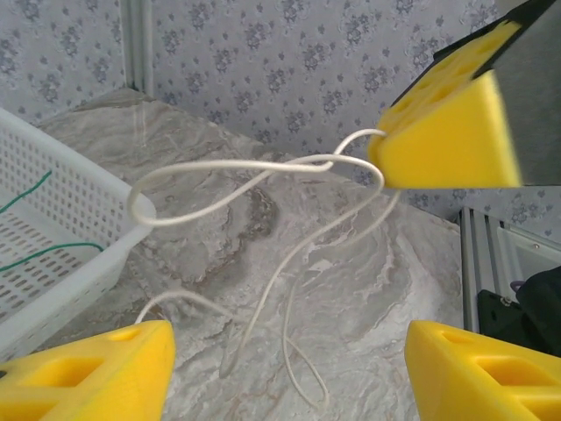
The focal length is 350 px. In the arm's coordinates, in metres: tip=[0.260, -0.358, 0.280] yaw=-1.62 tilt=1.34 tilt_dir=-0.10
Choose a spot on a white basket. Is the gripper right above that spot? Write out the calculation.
White basket: pixel (76, 206)
Going straight down, the gripper lands: below the picture
Gap right in the picture ~ -0.197 m
Gap up in the picture ~ 0.241 m
Picture right, in the arm's axes = (cos(yaw), sin(yaw)) = (cos(-1.62), sin(-1.62)) = (-0.049, -0.999)
Picture up, in the arm's axes = (-sin(yaw), cos(yaw)) = (0.999, -0.049)
Move = gap right * picture right + gap up * picture up = -0.197 * (-0.049, -0.999) + 0.241 * (0.999, -0.049) = (0.250, 0.185) m
Target = tip + move = (0.260, -0.358) + (0.250, 0.185) = (0.510, -0.173) m
Length of the move = sqrt(0.250**2 + 0.185**2) = 0.311 m
Lined up (within 0.02 m)? 0.311 >= 0.02, so no
